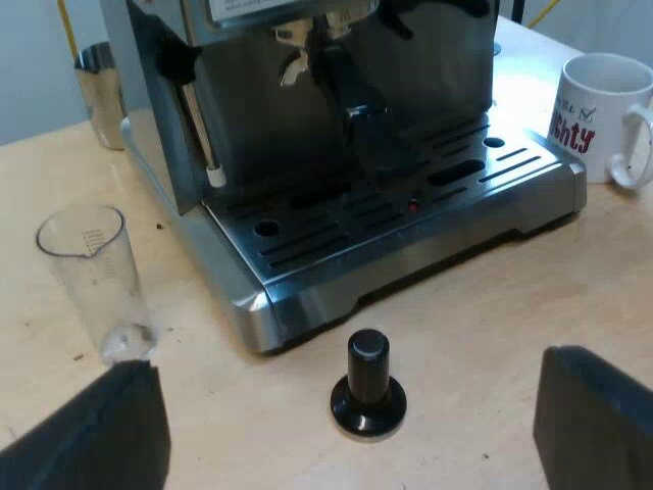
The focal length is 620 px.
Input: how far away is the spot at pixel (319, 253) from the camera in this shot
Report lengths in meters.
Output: 0.442
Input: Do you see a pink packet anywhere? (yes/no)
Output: no
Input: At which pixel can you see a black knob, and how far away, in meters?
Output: (367, 383), 0.369m
